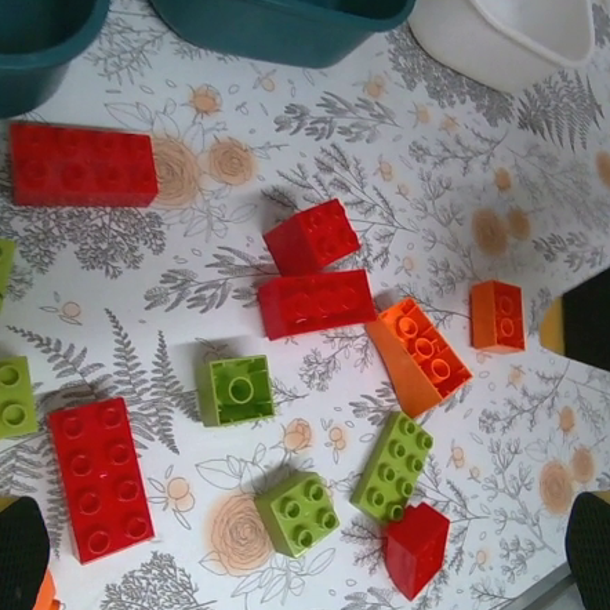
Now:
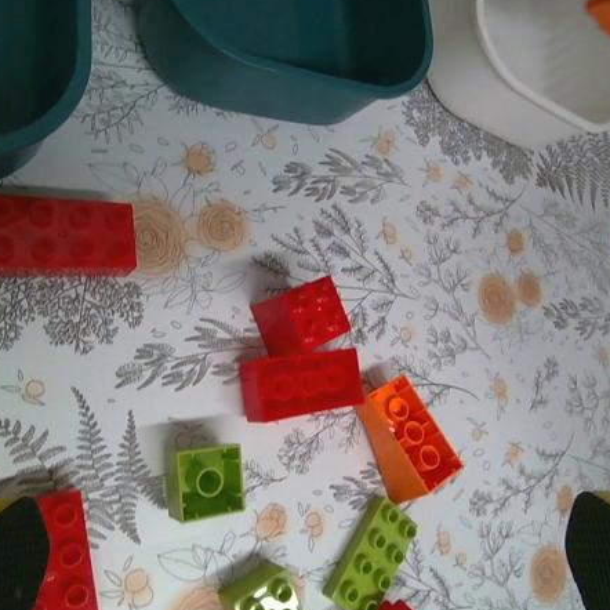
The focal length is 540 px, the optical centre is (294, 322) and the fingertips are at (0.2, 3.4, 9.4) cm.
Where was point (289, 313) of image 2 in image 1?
[302, 232]
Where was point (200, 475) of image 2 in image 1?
[232, 383]
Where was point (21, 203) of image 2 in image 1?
[49, 132]
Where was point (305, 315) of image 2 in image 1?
[317, 234]
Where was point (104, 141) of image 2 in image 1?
[117, 82]
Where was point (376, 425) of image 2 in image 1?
[388, 344]
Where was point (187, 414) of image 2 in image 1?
[212, 335]
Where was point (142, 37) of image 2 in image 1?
out of view
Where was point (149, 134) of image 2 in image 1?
[158, 77]
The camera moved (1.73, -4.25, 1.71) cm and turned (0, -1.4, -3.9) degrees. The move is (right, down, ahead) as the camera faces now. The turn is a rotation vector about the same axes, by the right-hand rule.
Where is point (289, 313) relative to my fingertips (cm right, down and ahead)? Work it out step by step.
In image 1: (302, 232)
Lens distortion: small
With the camera's turn undone = (302, 232) rotated by (0, 1.4, 3.9) degrees = (321, 233)
Parallax in y = 233 - 313 = -80 px
Pixels from centre = 233 - 322 = -89 px
Depth = (focal length × move down - pixels from centre × move ahead) / parallax = (540 × (-4.25) - (-89) × 1.71) / (-80) = (-2295 - (-152.19)) / (-80) = -2142.81 / (-80) = 26.8 cm
Right of the camera = (x - centre x) × depth / focal length = (289 - 294) × 26.8 / 540 = -0.2 cm
Down from the camera = (y - centre y) × depth / focal length = (313 - 322) × 26.8 / 540 = -0.4 cm
Offset = (right, down, depth) - fingertips = (-0.2, -0.4, 26.8) - (0.2, 3.4, 9.4) = (-0.4, -3.8, 17.4) cm
Between the fingers? no
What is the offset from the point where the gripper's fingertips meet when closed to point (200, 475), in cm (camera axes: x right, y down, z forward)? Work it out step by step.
In image 1: (232, 383)
Lens distortion: small
With the camera's turn undone = (232, 383) rotated by (0, 1.4, 3.9) degrees = (241, 379)
Parallax in y = 379 - 475 = -96 px
Pixels from centre = 379 - 322 = 57 px
Depth = (focal length × move down - pixels from centre × move ahead) / parallax = (540 × (-4.25) - 57 × 1.71) / (-96) = (-2295 - 97.47) / (-96) = -2392.47 / (-96) = 24.9 cm
Right of the camera = (x - centre x) × depth / focal length = (200 - 294) × 24.9 / 540 = -4.3 cm
Down from the camera = (y - centre y) × depth / focal length = (475 - 322) × 24.9 / 540 = 7.1 cm
Offset = (right, down, depth) - fingertips = (-4.3, 7.1, 24.9) - (0.2, 3.4, 9.4) = (-4.5, 3.7, 15.5) cm
Between the fingers? no
